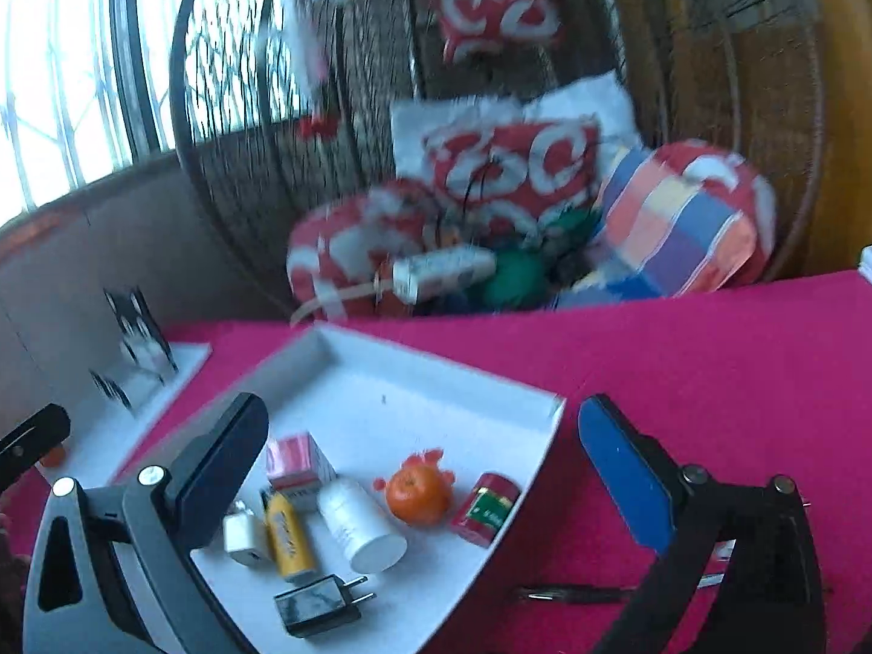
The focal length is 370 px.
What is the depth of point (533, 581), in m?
0.15
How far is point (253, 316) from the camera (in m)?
0.78
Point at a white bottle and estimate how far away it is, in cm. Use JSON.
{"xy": [361, 524], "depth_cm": 17.6}
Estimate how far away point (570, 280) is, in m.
0.49
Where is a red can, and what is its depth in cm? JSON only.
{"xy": [487, 500], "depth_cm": 18.5}
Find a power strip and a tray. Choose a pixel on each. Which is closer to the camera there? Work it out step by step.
Power strip: at (445, 271), depth ~ 44.7 cm
Tray: at (427, 391), depth ~ 30.2 cm
Depths: 30.2 < 44.7
Answer: tray
